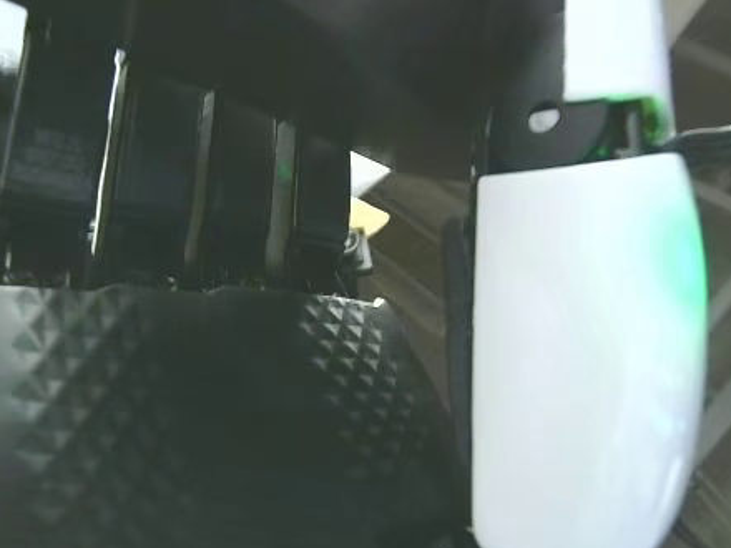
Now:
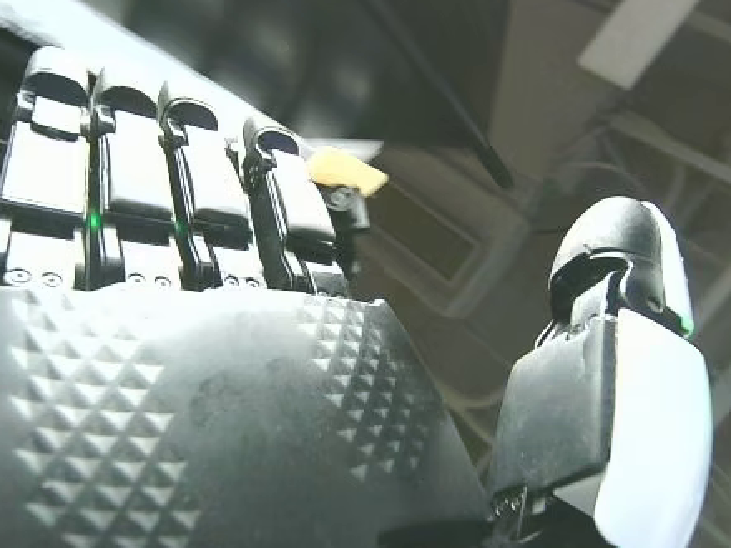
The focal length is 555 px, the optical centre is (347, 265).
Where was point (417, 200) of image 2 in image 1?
[411, 222]
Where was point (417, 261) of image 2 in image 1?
[412, 283]
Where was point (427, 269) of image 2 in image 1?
[422, 292]
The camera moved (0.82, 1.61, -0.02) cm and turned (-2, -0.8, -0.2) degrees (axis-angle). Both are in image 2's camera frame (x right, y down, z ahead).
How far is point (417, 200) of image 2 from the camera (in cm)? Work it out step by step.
Same point in image 1: (411, 222)
Lens distortion: small
Without the rotation = (411, 222) rotated by (2, 0.8, 0.2) degrees = (419, 203)
Disparity in y = 203 - 200 = 3 px, too small to triangulate
Depth ≈ 247.6 cm
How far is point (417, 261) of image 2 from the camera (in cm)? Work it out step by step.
Same point in image 1: (412, 283)
Lens distortion: small
Without the rotation = (412, 283) rotated by (2, 0.8, 0.2) degrees = (420, 264)
Disparity in x = 420 - 417 = 3 px, too small to triangulate
Depth ≈ 250.0 cm
